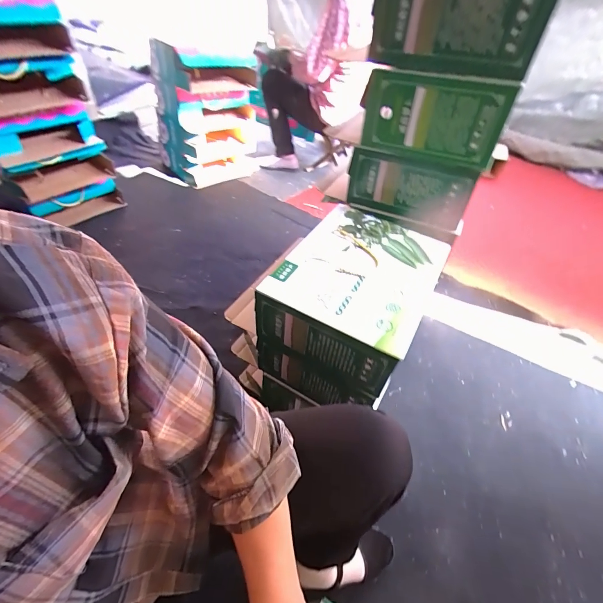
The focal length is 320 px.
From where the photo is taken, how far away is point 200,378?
0.284m

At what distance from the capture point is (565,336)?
1.124 metres

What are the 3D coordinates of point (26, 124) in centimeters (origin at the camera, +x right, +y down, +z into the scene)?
(-95.6, -61.5, 110.9)

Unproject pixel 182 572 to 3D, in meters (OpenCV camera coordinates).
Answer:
(-0.137, 0.310, 0.365)

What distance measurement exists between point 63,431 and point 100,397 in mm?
31

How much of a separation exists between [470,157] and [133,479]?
0.771 metres

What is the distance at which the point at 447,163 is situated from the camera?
26.27 inches

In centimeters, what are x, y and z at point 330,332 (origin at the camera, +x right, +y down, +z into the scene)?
(4.9, 5.1, 53.0)

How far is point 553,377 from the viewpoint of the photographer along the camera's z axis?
101.8 centimetres

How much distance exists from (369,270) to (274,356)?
0.268 metres

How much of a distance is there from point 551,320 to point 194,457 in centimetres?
132.8

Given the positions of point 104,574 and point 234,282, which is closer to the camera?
point 104,574

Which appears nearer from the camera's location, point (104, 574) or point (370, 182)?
point (104, 574)

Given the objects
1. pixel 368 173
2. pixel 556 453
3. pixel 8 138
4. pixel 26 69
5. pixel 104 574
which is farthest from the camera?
pixel 8 138

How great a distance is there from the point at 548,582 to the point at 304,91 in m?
1.962

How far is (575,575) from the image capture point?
2.162ft

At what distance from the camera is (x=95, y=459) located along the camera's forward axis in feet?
0.726

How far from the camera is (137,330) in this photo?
216mm

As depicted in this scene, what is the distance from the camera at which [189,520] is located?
14.10 inches

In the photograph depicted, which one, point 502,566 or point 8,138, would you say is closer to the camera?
point 502,566

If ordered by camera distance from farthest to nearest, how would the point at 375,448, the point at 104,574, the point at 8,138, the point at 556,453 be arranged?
the point at 8,138 → the point at 556,453 → the point at 375,448 → the point at 104,574

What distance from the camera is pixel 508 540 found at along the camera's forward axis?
0.690 metres

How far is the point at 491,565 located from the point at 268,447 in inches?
26.10
